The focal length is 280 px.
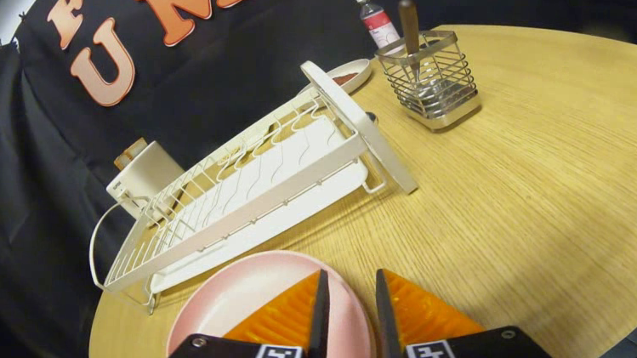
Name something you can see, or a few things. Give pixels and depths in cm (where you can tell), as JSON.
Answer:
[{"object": "wooden counter", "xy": [559, 183], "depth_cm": 15.3}, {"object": "dish rack", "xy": [253, 191]}]

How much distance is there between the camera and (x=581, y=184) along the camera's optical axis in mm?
137

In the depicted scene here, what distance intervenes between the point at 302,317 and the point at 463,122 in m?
0.29

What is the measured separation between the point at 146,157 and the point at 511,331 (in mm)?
701

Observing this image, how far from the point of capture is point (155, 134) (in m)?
0.81

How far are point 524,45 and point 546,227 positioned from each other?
448mm

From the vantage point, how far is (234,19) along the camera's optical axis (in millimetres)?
631

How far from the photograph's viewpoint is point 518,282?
126mm

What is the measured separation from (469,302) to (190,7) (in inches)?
36.07

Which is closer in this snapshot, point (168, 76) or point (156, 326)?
point (156, 326)

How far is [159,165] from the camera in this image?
60.4cm

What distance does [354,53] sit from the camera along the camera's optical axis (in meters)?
0.71

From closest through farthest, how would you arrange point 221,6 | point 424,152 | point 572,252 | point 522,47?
point 572,252
point 424,152
point 522,47
point 221,6

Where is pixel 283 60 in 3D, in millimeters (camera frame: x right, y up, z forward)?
(-105, 378, 717)

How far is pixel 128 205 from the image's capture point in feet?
1.76

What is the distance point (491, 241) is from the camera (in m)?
0.16

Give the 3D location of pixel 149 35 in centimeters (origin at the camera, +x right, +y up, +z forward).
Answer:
(-53.0, 47.8, 61.9)

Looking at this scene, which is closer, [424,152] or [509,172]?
[509,172]
